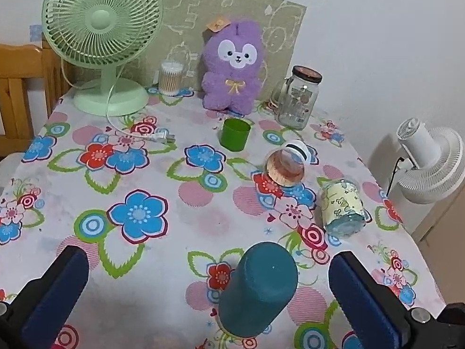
<question>Measuring horizontal pixel position from the image's left edge, is the green cup at [235, 133] farther from that edge than the yellow cup at [342, 207]?</question>
<answer>no</answer>
<question>If your eyes travel down the frame, which of the yellow cup at [342, 207] or the green cup at [235, 133] is the final one they meet?</question>
<answer>the yellow cup</answer>
<question>If this image were shown on a transparent display and viewed from its front, is the green cup at [235, 133] to the left or right of the yellow cup at [342, 207]?</question>
<answer>left</answer>
